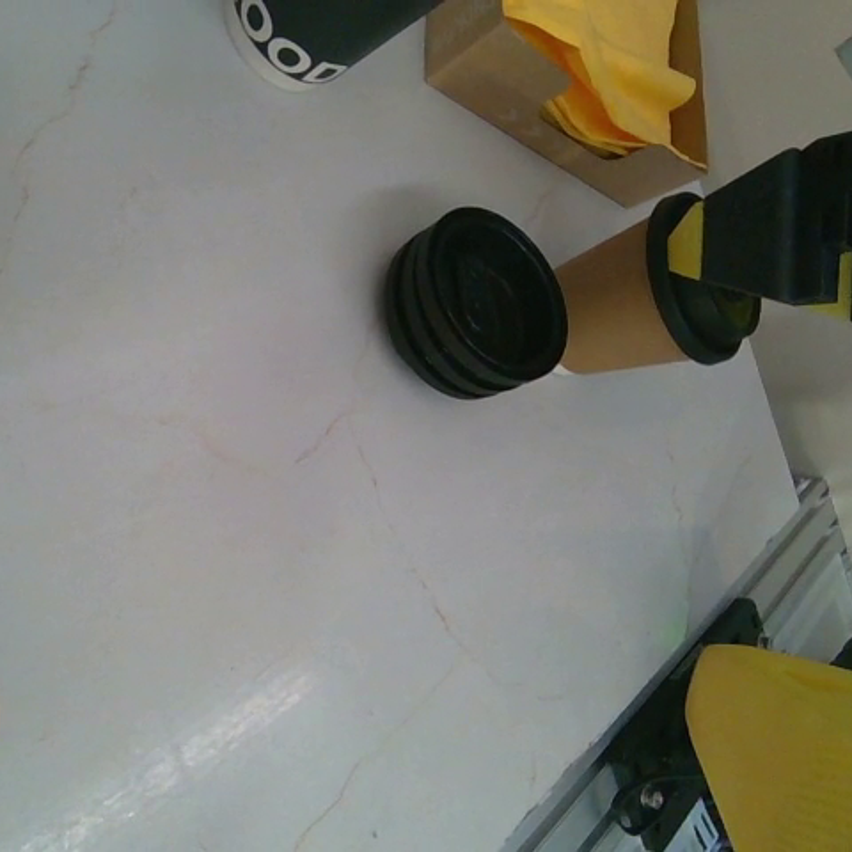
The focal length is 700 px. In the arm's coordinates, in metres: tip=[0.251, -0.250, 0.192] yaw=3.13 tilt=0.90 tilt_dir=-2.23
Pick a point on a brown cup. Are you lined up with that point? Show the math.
Brown cup: at (636, 315)
Where the gripper would land if it went straight down: (23, 628)
Error right in the picture ≈ 0.253 m
Error up in the picture ≈ 0.140 m
Picture right, in the arm's axes = (cos(yaw), sin(yaw)) = (cos(3.13), sin(3.13)) = (-1.000, 0.012)
Picture up, in the arm's axes = (-sin(yaw), cos(yaw)) = (-0.012, -1.000)
Move = error right × picture right + error up × picture up = 0.253 × (-1.000, 0.012) + 0.140 × (-0.012, -1.000) = (-0.255, -0.137) m
New position = tip + move = (0.251, -0.250) + (-0.255, -0.137) = (-0.004, -0.387) m
Length of the move = √((-0.255)² + (-0.137)²) = 0.289 m
Lined up (within 0.02 m)? 0.289 ≥ 0.02, so no
